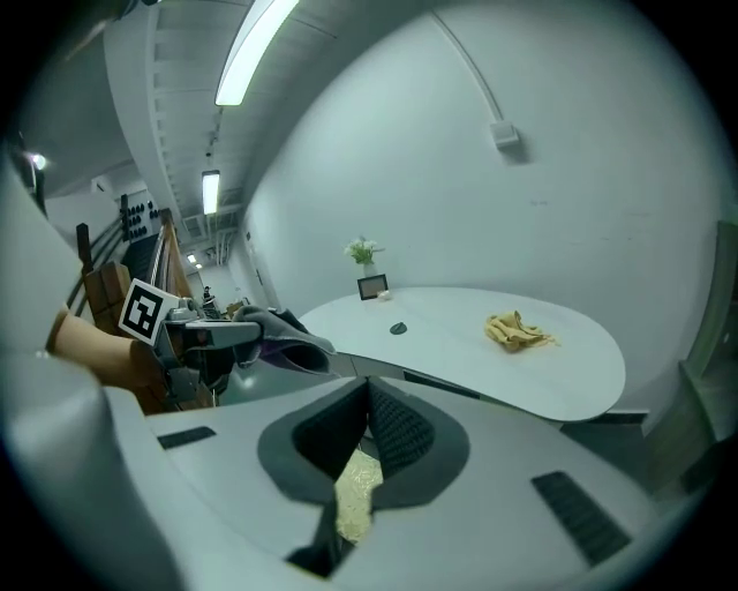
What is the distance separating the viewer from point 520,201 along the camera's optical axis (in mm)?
470

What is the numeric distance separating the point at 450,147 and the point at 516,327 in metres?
0.70

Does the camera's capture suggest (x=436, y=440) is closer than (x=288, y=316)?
Yes

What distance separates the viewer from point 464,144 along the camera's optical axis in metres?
0.50

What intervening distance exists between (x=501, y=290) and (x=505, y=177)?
17.47 inches

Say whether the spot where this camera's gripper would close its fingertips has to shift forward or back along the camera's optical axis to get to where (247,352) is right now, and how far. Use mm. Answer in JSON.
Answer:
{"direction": "forward", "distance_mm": 102}

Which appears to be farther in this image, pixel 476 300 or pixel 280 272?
pixel 280 272

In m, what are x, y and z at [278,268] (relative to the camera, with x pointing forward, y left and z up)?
(2.149, 1.222, 0.363)

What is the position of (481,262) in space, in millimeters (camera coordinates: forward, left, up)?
(654, -462, 138)

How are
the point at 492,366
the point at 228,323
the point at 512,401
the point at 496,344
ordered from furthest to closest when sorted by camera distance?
the point at 496,344
the point at 492,366
the point at 512,401
the point at 228,323

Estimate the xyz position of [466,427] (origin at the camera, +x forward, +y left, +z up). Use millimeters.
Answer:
(54, -37, -51)

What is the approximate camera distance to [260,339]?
0.718ft

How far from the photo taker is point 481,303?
0.57 meters

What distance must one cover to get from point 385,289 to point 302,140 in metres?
1.29

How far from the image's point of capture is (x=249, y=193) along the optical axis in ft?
6.76

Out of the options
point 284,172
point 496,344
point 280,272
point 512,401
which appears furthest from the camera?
point 280,272

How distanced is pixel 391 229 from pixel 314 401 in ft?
2.96

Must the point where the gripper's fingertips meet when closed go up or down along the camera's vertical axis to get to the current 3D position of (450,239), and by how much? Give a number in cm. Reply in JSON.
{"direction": "up", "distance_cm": 29.8}

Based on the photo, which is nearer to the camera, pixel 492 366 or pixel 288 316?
pixel 288 316

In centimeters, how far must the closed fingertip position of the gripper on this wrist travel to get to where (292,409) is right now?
4.9

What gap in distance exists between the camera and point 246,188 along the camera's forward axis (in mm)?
2111

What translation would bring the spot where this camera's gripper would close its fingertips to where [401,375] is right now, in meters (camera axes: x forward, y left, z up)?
(0.295, -0.083, -0.142)

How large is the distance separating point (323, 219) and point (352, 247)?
567mm

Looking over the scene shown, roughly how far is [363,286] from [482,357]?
2.136ft

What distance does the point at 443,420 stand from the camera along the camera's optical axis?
0.06 m

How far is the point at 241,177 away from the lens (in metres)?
1.99

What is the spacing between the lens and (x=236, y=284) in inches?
175.82
